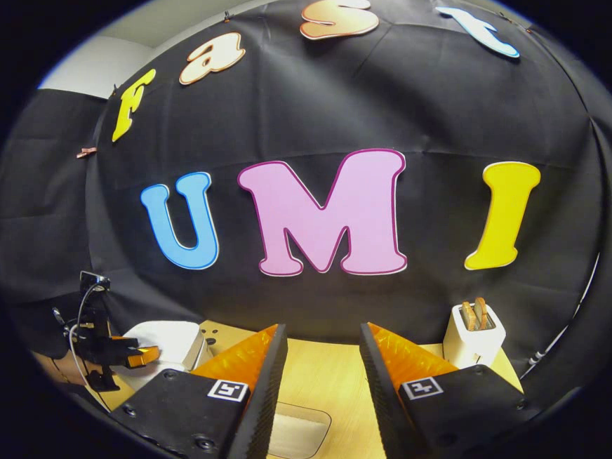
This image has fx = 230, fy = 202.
What's the z-distance of the point at [468, 196] from the camera (inches)? Just the number. 14.9
Camera distance of the point at [149, 232] (inches)? Just the number. 25.4
Checking: how far is the point at [468, 196] from the point at [335, 156] (inches)? Just the number. 11.9
Am I right that the point at [235, 167] is closer to the camera than the point at [362, 167], or not? Return a boolean. False
Give the depth of the point at [335, 156] relative to the camera. Report lengths in inches. Just the number. 17.0
I need the actual distance from the point at [362, 167] to the point at [149, 232], not the on-screen one. Report lengths in inches. Just the number. 28.2
